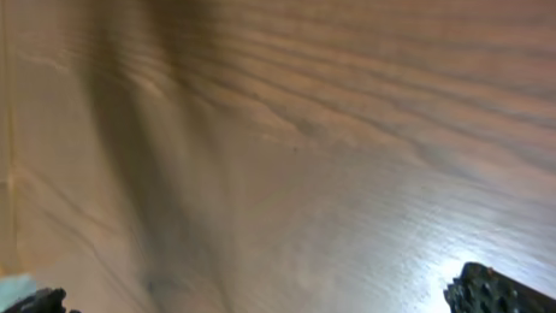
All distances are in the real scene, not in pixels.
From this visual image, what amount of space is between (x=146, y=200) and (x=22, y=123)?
0.411 metres

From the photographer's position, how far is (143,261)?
0.430m

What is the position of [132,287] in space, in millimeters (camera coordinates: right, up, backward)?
(-176, -159, -456)

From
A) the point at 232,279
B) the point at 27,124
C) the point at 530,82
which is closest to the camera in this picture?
the point at 530,82

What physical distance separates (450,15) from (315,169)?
11.7cm

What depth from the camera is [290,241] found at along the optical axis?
286 mm

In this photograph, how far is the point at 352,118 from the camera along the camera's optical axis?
243 mm

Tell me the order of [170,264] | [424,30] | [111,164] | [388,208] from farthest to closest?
[111,164], [170,264], [388,208], [424,30]

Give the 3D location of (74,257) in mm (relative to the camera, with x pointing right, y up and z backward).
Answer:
(-315, -155, -572)

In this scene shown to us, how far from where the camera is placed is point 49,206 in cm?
61.3

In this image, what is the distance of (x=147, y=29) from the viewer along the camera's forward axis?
37.2 cm

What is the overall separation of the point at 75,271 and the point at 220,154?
16.12 inches

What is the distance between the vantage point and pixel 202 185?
0.345 meters

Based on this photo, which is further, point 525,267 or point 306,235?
point 306,235

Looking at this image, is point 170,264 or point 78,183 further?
point 78,183

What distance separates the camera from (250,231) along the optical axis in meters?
0.312

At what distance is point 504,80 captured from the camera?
0.191 meters

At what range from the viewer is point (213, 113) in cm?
32.4

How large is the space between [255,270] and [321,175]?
10.5 centimetres

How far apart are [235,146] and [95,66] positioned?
0.250 meters

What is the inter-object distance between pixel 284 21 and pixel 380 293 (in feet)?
0.611

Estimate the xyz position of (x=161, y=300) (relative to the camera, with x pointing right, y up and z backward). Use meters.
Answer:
(-0.128, -0.158, -0.414)

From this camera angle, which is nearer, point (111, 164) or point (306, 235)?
point (306, 235)
